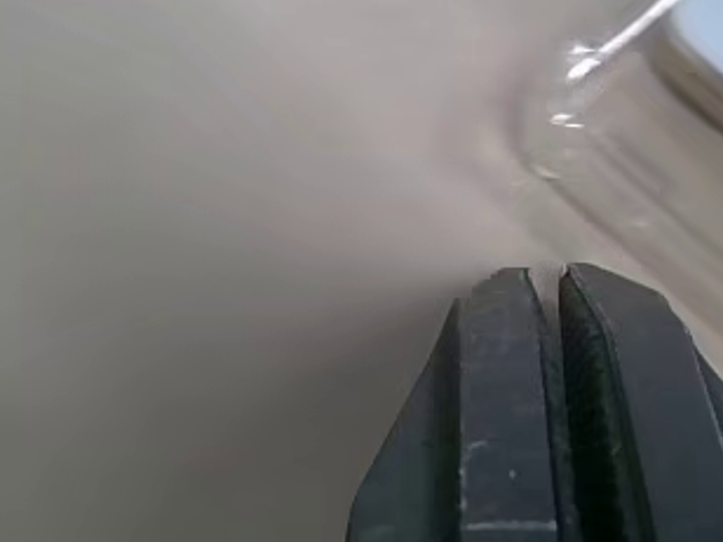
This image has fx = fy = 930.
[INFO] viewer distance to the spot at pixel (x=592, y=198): 11.2 centimeters
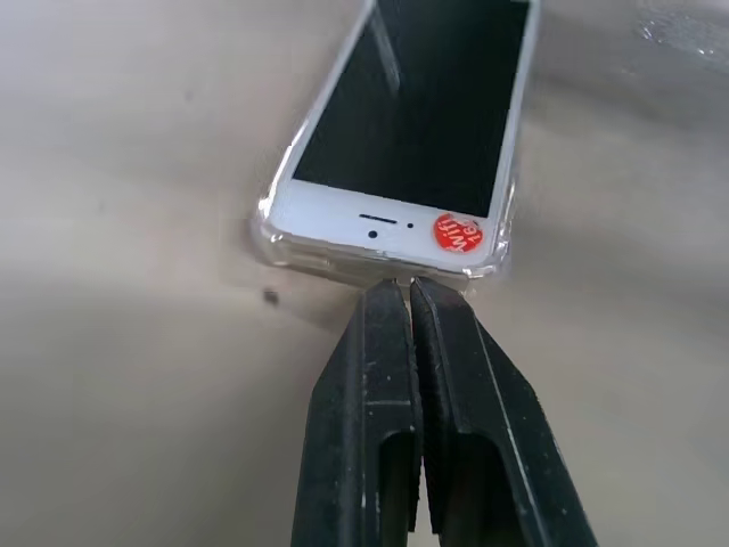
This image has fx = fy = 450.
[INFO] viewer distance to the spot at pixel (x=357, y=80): 12.9 centimeters
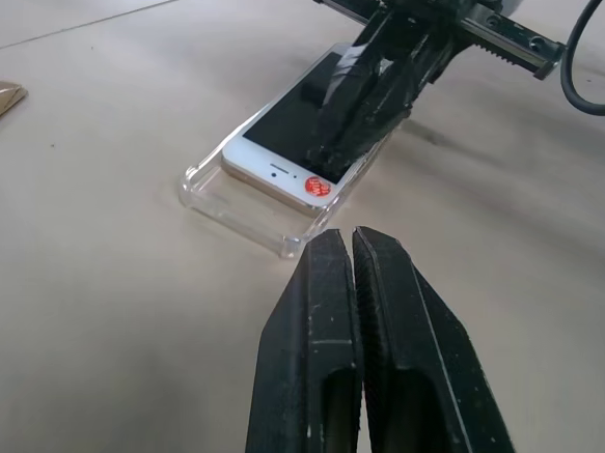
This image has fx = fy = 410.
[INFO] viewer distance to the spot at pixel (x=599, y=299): 16.1 centimeters
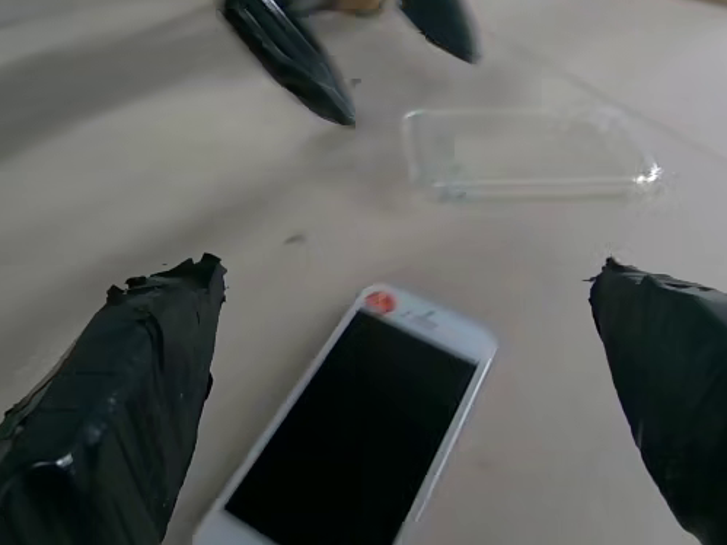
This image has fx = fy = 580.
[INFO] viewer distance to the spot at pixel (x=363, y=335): 21.7 centimeters
